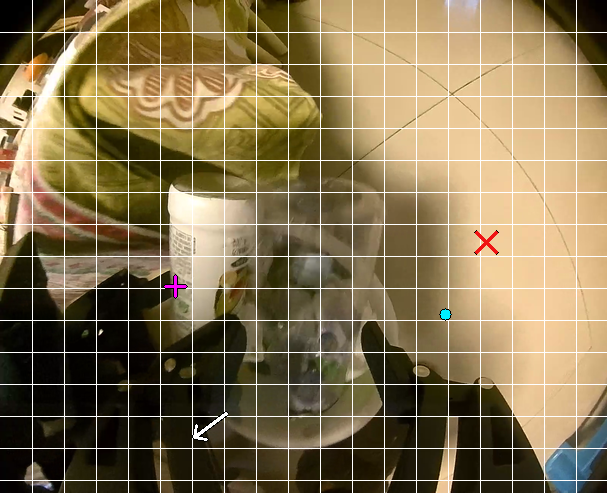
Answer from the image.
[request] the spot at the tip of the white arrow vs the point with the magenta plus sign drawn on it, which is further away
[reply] The point with the magenta plus sign drawn on it
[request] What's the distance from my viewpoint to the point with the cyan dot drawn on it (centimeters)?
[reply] Approx. 19.4cm
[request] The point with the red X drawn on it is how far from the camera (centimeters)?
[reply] Approx. 18.0cm
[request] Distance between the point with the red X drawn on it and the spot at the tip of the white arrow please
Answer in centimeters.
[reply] Approx. 25.9cm
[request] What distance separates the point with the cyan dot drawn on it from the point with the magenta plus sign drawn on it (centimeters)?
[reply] Approx. 22.2cm
